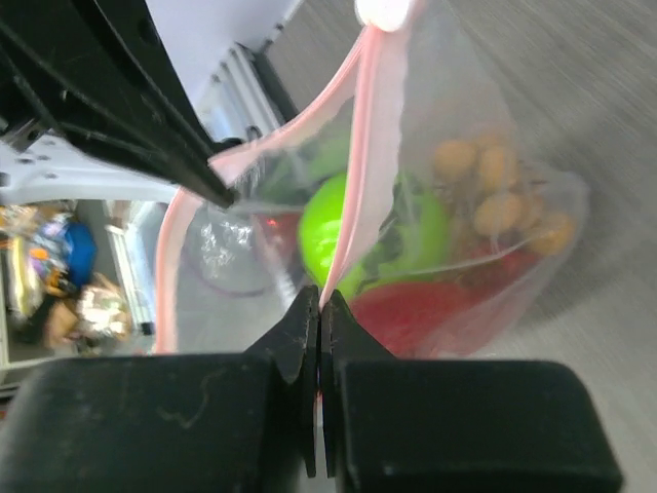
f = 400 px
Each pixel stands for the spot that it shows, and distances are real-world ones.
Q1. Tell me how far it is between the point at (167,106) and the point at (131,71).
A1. 1.8 cm.

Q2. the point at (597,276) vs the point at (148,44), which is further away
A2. The point at (597,276).

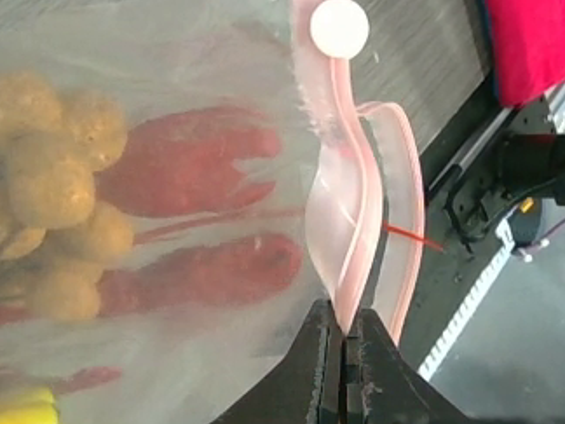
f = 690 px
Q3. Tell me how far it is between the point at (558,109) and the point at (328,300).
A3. 67.7 cm.

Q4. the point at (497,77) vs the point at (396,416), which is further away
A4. The point at (497,77).

